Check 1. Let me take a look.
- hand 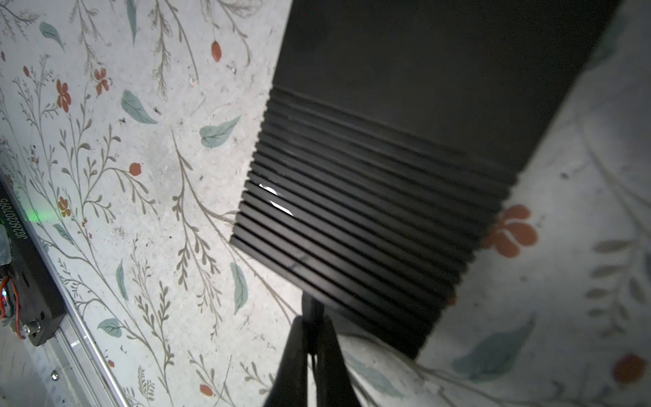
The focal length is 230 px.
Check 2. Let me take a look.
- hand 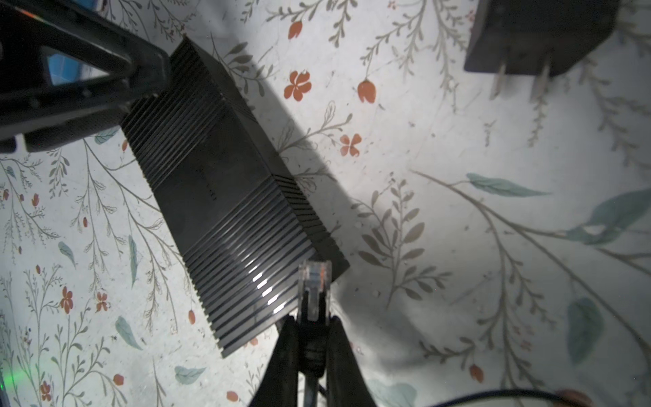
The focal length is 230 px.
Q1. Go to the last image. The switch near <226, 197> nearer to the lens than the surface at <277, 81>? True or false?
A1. true

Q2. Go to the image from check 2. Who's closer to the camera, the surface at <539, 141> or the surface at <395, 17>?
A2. the surface at <539, 141>

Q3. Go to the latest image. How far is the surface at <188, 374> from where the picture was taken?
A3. roughly 144 mm

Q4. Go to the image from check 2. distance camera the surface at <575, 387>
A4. roughly 84 mm

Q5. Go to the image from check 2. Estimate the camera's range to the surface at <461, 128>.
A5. roughly 101 mm

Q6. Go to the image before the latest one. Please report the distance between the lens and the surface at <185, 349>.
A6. roughly 142 mm

